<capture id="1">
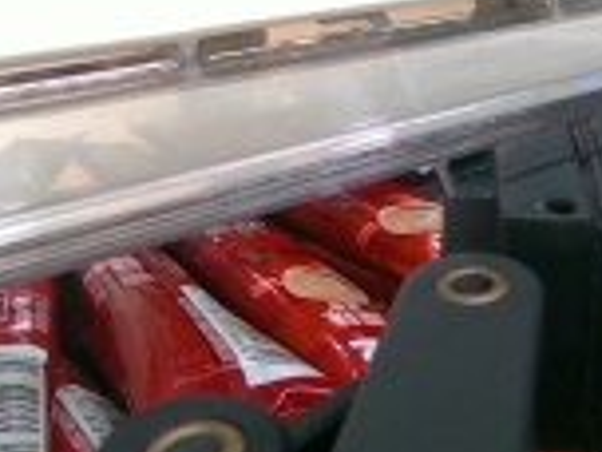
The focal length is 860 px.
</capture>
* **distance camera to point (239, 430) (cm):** 6.5
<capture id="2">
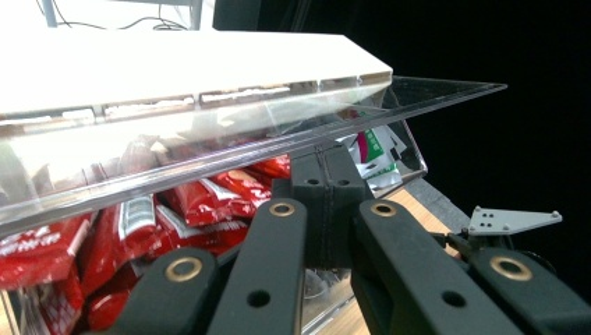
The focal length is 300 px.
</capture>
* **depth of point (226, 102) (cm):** 16.7
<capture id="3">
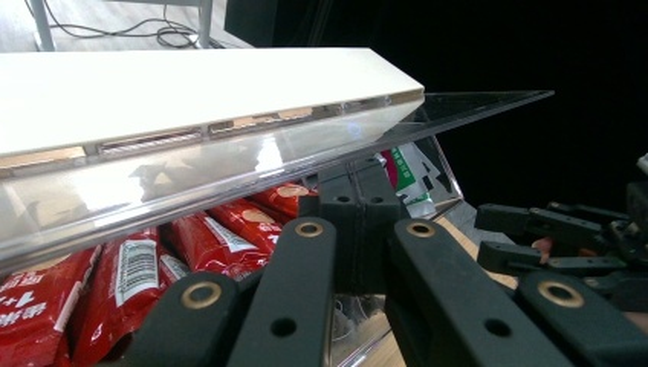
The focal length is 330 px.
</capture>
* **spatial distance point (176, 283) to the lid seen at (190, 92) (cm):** 11.9
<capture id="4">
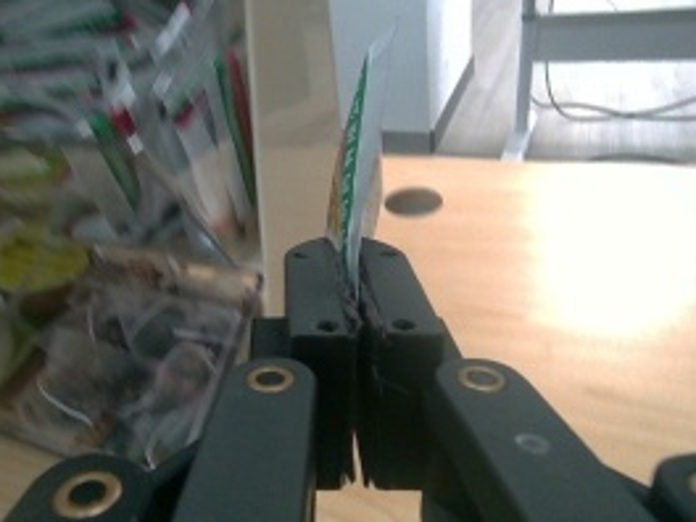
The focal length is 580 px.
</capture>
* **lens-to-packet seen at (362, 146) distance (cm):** 9.9
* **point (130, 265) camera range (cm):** 30.2
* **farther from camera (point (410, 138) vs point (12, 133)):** point (410, 138)
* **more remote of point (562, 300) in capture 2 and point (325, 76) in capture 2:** point (325, 76) in capture 2
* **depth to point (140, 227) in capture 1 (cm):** 9.3
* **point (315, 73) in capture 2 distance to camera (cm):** 20.8
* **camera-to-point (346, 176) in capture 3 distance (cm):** 10.5
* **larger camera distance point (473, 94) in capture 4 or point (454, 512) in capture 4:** point (473, 94) in capture 4
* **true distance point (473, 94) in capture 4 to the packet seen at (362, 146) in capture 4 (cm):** 245.7
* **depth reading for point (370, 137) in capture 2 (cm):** 23.7
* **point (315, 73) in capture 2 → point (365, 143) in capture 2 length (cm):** 6.8
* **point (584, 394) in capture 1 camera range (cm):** 8.6
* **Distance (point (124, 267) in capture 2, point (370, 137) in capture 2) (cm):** 18.8
